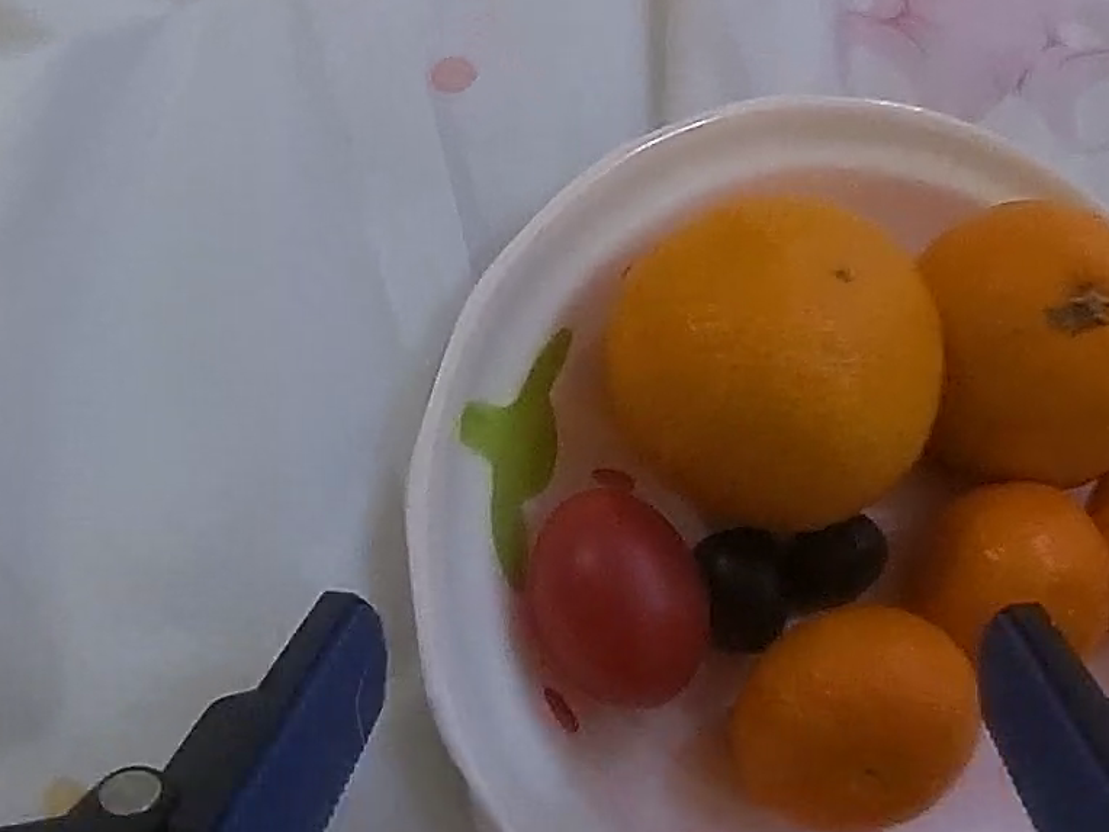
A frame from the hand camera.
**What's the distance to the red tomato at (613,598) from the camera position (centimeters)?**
about 14.7 centimeters

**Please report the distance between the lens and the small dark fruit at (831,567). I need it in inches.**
about 6.5 inches

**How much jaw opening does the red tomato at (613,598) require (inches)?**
about 1.2 inches

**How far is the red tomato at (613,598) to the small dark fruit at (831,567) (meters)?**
about 0.044 meters

